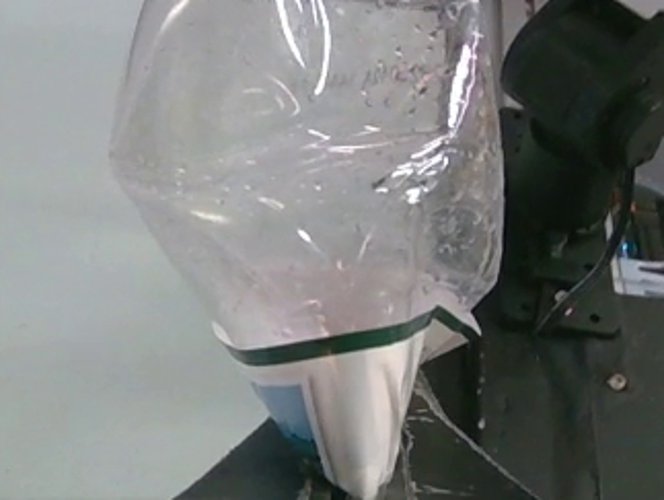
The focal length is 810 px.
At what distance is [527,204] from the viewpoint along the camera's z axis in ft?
1.569

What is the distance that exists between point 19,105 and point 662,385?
0.440 metres

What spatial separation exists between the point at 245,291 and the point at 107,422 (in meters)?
0.327

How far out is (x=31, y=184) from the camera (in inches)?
19.56

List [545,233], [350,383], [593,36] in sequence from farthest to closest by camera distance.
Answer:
[545,233], [593,36], [350,383]

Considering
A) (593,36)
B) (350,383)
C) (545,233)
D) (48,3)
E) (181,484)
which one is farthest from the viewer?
(48,3)

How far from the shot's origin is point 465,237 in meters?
0.102

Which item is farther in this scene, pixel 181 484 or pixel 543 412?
pixel 543 412

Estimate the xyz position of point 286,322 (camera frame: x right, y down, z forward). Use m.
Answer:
(-0.005, 0.008, 0.088)

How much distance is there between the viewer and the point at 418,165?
3.76 inches

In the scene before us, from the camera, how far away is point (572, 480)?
387mm

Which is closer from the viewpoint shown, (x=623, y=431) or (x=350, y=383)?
(x=350, y=383)

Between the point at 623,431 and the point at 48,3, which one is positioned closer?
the point at 623,431

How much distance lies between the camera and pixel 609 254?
18.66 inches

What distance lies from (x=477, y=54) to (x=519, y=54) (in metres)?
0.342

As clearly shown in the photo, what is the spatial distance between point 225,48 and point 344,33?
0.014 m

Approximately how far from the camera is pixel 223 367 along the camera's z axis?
0.420 metres

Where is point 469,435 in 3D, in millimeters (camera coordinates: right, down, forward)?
(71, 95, 405)

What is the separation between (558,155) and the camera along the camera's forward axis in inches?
17.59

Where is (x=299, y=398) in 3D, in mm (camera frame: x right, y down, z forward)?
(-4, 16, 88)

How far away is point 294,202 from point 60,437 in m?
0.333

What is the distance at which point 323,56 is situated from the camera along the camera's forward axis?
0.096 metres

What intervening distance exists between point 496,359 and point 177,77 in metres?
0.364
